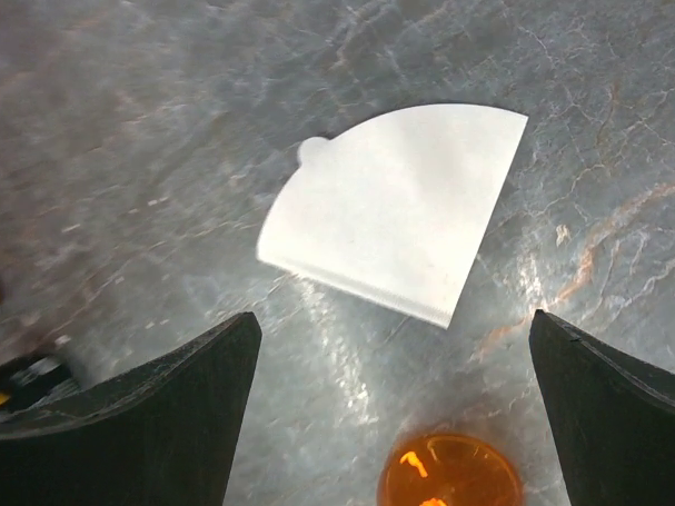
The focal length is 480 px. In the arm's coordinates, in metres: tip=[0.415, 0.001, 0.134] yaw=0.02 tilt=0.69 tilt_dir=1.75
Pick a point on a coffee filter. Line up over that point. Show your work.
Coffee filter: pixel (397, 211)
Where the gripper would land: (422, 255)
Offset right in the picture ≈ -0.014 m
Offset up in the picture ≈ 0.024 m
Picture right, in the arm's axes = (cos(yaw), sin(yaw)) = (cos(0.02), sin(0.02)) = (1.000, 0.020)
Picture up, in the arm's axes = (-sin(yaw), cos(yaw)) = (-0.020, 1.000)
Move = offset right × picture right + offset up × picture up = -0.014 × (1.000, 0.020) + 0.024 × (-0.020, 1.000) = (-0.014, 0.024) m
Target = tip + move = (0.415, 0.001) + (-0.014, 0.024) = (0.401, 0.025) m
Length of the move = √((-0.014)² + 0.024²) = 0.028 m
Lined up to begin with (within 0.02 m)? 0.028 ≥ 0.02, so no
